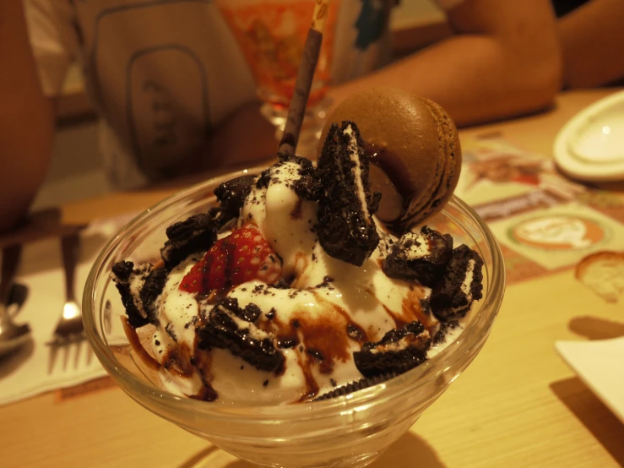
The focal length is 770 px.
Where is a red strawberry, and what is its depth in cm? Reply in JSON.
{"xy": [234, 263], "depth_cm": 24.2}
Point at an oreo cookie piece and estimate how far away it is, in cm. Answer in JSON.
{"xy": [346, 197], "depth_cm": 22.9}
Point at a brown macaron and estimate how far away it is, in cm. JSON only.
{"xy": [404, 151], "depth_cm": 26.5}
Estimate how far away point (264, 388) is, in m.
0.223
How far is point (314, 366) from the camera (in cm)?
22.6
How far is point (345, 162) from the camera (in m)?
0.233
